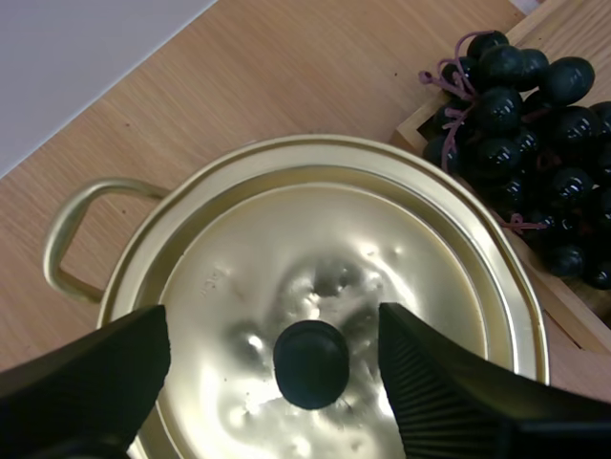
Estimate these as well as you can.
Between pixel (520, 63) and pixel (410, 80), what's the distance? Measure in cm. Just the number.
7.3
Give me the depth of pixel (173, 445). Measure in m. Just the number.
0.144
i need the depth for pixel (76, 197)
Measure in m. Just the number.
0.138
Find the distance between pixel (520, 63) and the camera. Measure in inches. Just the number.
6.7
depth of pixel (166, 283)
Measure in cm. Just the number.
15.3
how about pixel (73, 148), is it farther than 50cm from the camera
no
